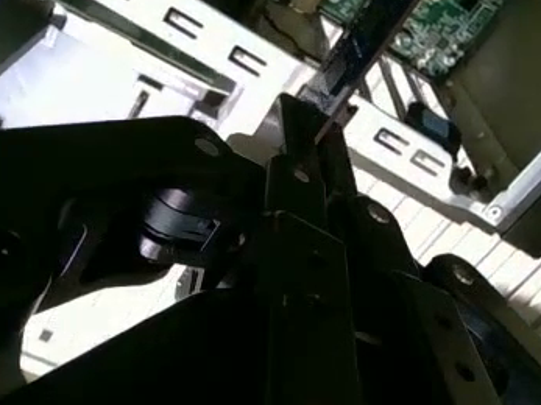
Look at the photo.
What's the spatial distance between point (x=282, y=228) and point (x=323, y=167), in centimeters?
I get 4.3 centimeters.
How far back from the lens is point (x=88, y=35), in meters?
Point (x=88, y=35) sits about 0.276 meters away.
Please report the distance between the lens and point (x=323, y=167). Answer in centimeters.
About 13.7 centimeters.
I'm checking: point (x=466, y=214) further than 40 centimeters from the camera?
no
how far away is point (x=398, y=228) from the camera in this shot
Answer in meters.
I'd estimate 0.123 meters.
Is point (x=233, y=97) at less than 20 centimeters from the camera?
no
